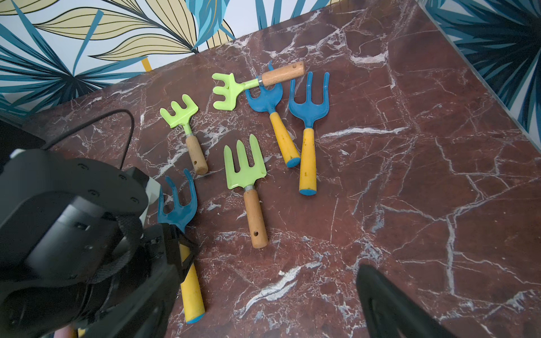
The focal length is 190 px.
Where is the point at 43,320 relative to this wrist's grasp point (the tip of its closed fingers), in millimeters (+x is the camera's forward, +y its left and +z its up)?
(31, 149, -46)

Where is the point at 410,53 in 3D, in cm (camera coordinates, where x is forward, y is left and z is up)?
(34.7, -26.4, 19.2)

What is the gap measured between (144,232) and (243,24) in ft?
1.56

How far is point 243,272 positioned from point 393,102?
350 millimetres

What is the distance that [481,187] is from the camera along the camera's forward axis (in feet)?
0.81

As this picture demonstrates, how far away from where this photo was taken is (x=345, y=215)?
0.27 m

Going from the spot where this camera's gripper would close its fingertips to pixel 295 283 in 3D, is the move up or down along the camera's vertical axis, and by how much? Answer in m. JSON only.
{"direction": "down", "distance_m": 0.098}

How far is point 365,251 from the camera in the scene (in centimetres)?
25.1

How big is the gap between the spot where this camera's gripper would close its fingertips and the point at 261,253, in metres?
0.20

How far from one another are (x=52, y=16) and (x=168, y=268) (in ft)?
2.05

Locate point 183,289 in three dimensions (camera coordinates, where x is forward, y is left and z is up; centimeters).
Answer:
(26.7, 11.5, -16.2)

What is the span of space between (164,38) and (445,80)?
59.1 cm

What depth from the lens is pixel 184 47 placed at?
495mm

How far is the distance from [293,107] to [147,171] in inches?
12.63

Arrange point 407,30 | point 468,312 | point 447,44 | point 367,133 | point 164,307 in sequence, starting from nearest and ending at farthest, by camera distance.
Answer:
1. point 164,307
2. point 468,312
3. point 367,133
4. point 447,44
5. point 407,30

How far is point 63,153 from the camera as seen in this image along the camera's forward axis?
489 millimetres

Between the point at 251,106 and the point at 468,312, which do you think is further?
the point at 251,106

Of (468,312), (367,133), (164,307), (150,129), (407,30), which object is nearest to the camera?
(164,307)

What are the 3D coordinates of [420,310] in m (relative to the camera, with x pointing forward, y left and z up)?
(0.065, -0.054, -0.046)

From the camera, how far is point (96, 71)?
1.699 feet

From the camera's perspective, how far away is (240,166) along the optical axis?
0.34m

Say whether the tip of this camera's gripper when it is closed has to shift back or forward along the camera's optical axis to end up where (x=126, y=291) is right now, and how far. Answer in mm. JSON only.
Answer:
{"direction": "forward", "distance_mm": 85}

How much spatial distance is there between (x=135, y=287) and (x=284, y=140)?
255 mm

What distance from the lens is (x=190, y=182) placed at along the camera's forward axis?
354 mm

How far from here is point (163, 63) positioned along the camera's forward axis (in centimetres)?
52.1

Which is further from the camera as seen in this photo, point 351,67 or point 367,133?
point 351,67

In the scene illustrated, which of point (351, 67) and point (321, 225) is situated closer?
point (321, 225)
